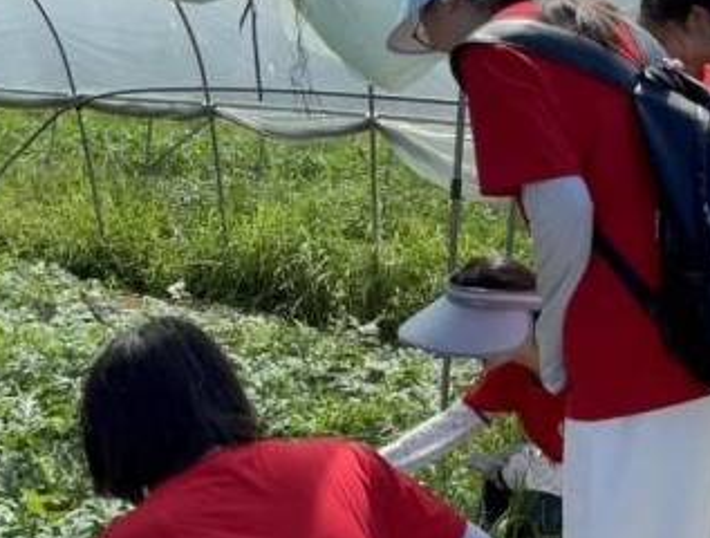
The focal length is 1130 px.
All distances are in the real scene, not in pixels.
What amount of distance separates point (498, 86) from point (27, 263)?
515 cm

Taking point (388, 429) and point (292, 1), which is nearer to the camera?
point (292, 1)

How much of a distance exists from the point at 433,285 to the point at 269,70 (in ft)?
6.39

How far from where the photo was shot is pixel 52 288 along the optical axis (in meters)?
5.69

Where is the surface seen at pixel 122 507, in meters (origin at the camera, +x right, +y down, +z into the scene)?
(-0.63, 0.65, 3.09)

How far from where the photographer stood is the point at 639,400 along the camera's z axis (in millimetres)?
1832

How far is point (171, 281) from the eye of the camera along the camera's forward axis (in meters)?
6.48

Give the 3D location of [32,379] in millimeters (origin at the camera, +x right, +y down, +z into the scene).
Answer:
(-1174, 403, 4130)

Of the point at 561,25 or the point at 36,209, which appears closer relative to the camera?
the point at 561,25

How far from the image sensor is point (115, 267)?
22.0 ft

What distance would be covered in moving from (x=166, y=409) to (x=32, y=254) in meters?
5.62

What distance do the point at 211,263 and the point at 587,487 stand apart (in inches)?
186

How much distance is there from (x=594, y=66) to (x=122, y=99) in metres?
5.48

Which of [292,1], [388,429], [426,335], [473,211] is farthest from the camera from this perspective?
[473,211]

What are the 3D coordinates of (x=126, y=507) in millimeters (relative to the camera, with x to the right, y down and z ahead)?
(-616, 643, 3063)

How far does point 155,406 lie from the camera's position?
1.55 m

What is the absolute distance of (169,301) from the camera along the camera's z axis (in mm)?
6205

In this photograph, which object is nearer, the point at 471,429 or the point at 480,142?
the point at 480,142

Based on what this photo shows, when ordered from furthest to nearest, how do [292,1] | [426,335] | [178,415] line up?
1. [292,1]
2. [426,335]
3. [178,415]

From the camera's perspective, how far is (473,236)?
651 centimetres

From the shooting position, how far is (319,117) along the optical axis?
6.29 meters

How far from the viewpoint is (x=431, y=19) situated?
2.00 meters

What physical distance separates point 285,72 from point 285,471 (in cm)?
547
